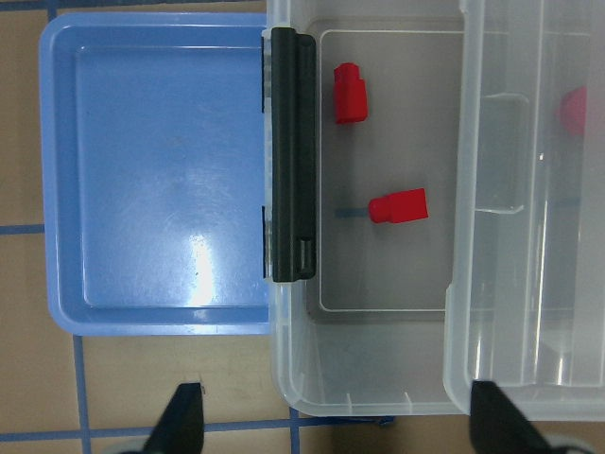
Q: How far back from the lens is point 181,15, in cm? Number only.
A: 44.8
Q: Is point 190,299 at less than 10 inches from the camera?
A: No
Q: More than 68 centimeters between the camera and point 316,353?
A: No
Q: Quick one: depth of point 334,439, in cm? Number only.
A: 50.7
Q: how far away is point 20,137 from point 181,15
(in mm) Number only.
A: 223
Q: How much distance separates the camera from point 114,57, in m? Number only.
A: 0.474
